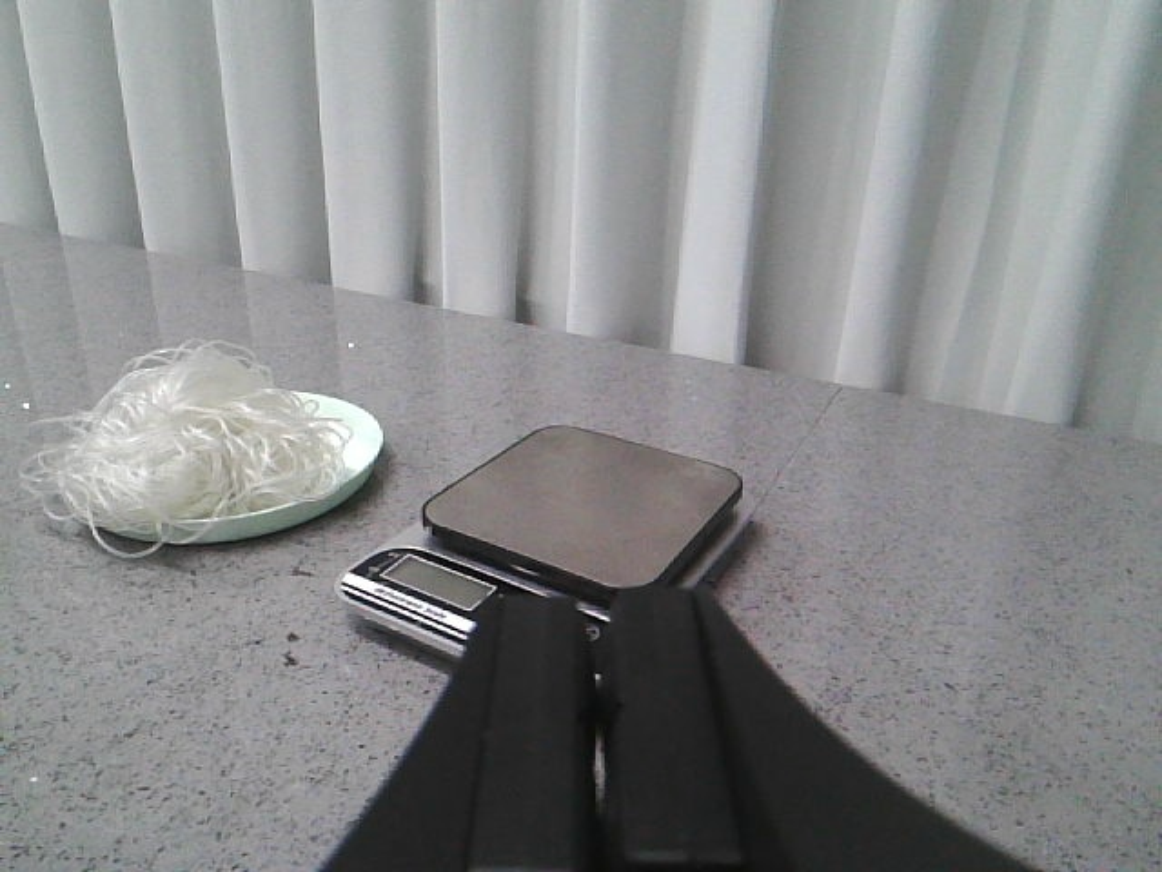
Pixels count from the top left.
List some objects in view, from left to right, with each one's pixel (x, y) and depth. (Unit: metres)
white rice noodle bundle: [193, 431]; 0.484 m
light green plate: [365, 444]; 0.578 m
black digital kitchen scale: [580, 515]; 0.459 m
white curtain: [941, 200]; 0.698 m

